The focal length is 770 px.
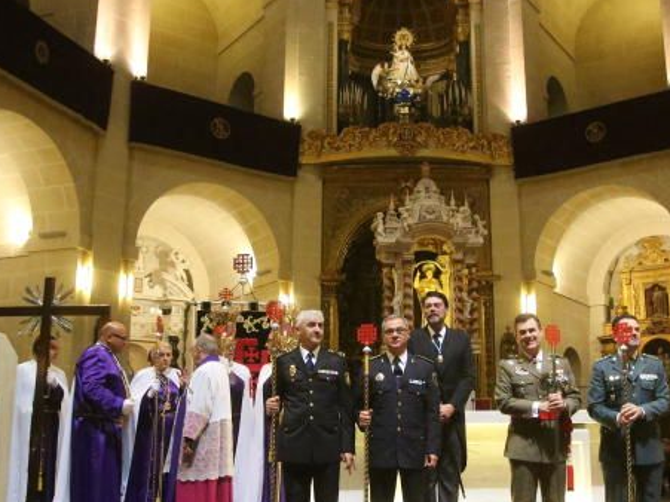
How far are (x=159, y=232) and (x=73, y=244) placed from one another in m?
4.74

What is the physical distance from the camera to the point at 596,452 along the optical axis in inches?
323

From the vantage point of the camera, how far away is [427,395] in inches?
195

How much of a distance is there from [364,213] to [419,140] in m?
1.72

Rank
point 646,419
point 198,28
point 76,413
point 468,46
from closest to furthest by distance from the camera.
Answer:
point 646,419, point 76,413, point 468,46, point 198,28

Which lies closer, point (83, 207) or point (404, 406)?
point (404, 406)

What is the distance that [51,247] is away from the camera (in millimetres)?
13033

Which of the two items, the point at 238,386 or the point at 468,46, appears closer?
the point at 238,386

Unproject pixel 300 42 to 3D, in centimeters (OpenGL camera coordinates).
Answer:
(-64, 419, -1602)

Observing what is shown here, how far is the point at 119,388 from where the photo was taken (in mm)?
6324

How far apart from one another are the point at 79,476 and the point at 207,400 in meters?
1.14

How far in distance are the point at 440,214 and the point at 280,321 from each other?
5.81 metres

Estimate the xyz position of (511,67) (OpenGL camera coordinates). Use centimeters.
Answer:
(363, 371, -1570)

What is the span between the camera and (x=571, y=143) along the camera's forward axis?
47.6 ft

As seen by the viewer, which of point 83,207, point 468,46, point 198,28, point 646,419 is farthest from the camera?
point 198,28

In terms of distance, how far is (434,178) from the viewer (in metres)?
15.0

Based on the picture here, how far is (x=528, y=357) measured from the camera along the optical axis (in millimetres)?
5195

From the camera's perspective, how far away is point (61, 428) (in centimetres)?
732

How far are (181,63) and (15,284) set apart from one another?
7.72m

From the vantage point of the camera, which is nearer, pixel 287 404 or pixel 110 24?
pixel 287 404

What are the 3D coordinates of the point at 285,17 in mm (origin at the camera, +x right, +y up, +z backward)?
(-943, 4745, -16239)

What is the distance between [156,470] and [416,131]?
943cm

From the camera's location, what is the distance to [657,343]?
1704cm
